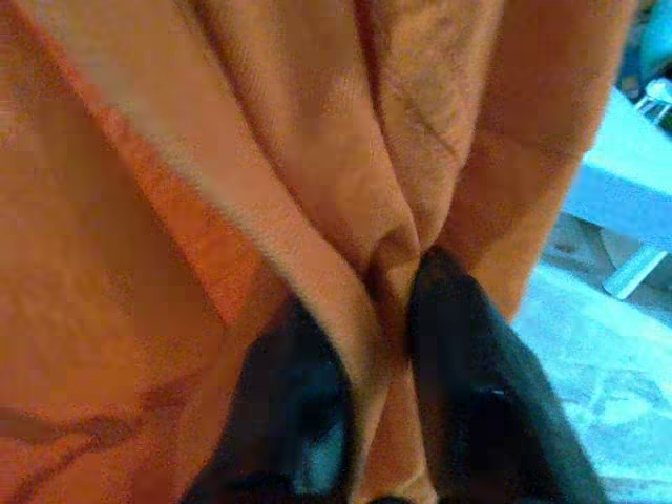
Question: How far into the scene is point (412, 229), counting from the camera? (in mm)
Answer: 78 millimeters

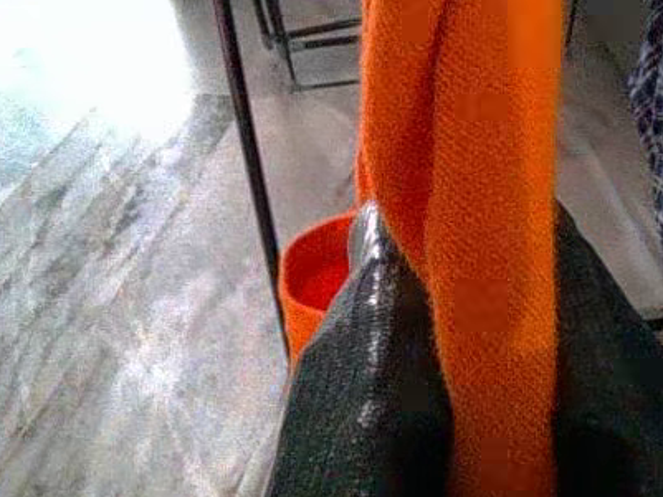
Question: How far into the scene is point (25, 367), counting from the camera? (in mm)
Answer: 1015 millimeters

